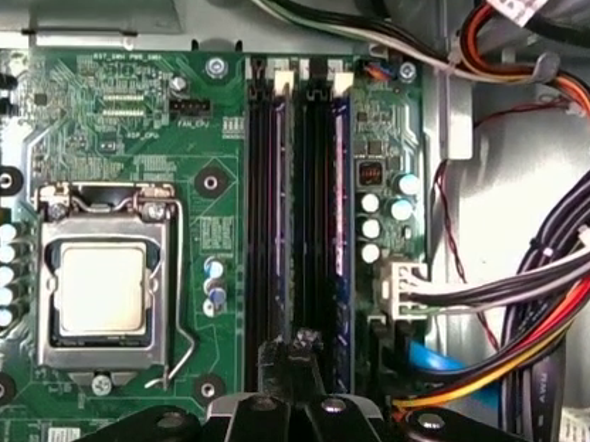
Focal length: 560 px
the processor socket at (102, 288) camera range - 19.9 cm
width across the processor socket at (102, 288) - 3.0 cm
